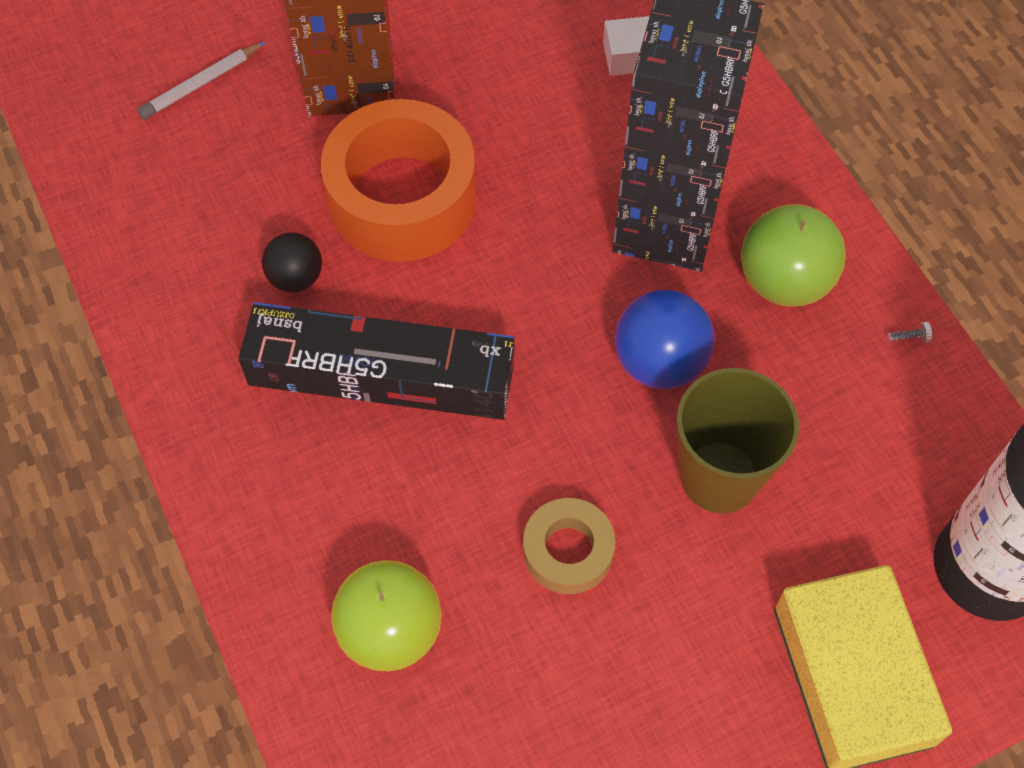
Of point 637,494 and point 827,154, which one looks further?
point 827,154

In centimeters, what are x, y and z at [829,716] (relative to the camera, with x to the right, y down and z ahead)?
(18.9, 19.8, 83.0)

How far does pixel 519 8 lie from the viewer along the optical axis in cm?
113.1

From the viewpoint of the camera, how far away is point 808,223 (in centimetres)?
95.8

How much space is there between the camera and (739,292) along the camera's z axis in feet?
3.313

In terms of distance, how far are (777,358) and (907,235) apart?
0.954m

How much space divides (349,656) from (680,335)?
297mm

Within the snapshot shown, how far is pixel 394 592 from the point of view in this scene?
0.842m

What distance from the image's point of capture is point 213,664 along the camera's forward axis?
1.594m

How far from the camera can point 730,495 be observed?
88.8 centimetres

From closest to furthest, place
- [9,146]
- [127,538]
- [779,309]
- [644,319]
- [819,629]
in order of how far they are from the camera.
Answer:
1. [819,629]
2. [644,319]
3. [779,309]
4. [127,538]
5. [9,146]

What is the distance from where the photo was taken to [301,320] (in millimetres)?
952

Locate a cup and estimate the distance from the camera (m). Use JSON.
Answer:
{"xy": [733, 437], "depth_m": 0.942}

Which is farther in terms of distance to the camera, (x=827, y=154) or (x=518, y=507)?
(x=827, y=154)

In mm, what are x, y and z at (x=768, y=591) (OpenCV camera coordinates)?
(167, 135, 907)

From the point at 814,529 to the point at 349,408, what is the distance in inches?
12.85

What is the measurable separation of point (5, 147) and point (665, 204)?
1.276m

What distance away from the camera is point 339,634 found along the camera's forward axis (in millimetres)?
848

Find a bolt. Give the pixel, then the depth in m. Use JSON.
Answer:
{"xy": [917, 333], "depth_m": 0.984}
